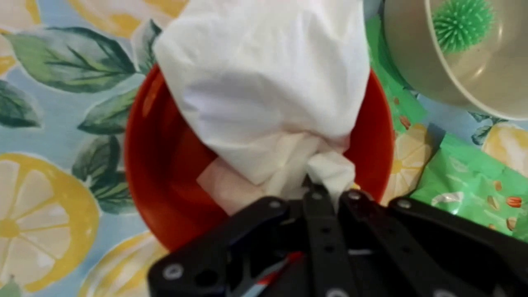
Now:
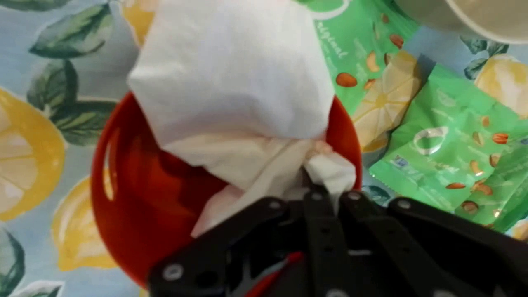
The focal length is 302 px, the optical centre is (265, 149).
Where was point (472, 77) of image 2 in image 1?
[479, 143]
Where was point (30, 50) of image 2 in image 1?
[79, 127]
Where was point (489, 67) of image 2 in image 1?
[494, 133]
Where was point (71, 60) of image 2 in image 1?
[117, 135]
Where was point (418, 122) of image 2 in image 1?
[434, 187]
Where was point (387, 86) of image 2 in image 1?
[402, 152]
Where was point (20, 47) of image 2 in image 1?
[70, 124]
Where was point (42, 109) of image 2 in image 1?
[84, 179]
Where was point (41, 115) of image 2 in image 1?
[82, 185]
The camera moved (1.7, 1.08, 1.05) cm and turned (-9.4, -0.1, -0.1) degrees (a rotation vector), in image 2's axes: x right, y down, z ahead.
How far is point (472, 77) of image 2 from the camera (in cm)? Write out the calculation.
In image 1: (479, 143)
Lens distortion: small
With the camera's turn undone = (479, 143) rotated by (9.4, 0.1, 0.1) degrees = (483, 93)
Disparity in y = 93 − 77 = 16 px
Pixels from centre = 93 − 149 = -56 px
Depth = (focal length × move down − pixels from centre × move ahead) ÷ disparity = (302 × 1.08 − (-56) × 1.05) ÷ 16 = (326.16 − (-58.8)) ÷ 16 = 384.96 ÷ 16 = 24.1 cm
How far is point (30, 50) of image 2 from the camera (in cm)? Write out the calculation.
In image 1: (79, 127)
Lens distortion: small
With the camera's turn undone = (79, 127) rotated by (9.4, 0.1, 0.1) degrees = (75, 76)
Disparity in x = 75 − 30 = 45 px
Pixels from centre = 75 − 265 = -190 px
Depth = (focal length × move right − pixels from centre × move ahead) ÷ disparity = (302 × 1.7 − (-190) × 1.05) ÷ 45 = (513.4 − (-199.5)) ÷ 45 = 712.9 ÷ 45 = 15.8 cm
